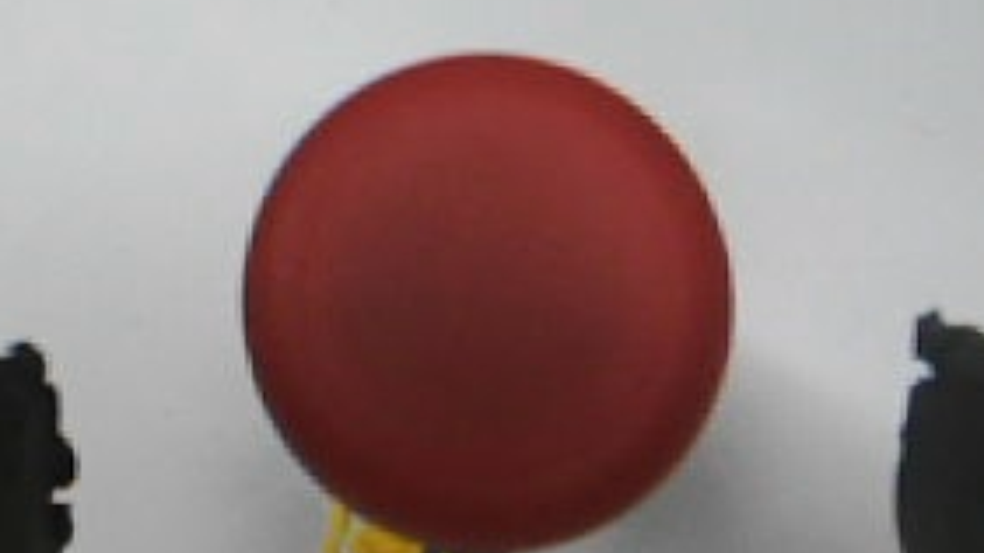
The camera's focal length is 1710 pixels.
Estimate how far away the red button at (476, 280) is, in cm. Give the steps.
True size: about 3.8 cm
Opposite edges: (379, 86), (598, 524)
Size in the image = sqrt((598 - 379)^2 + (524 - 86)^2) = 490 px
Depth = focal length * true size / size in the image = 1710 * 3.8 / 490 = 13.3 cm
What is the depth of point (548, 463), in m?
0.128
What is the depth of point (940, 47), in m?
0.215
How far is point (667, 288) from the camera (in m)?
0.132
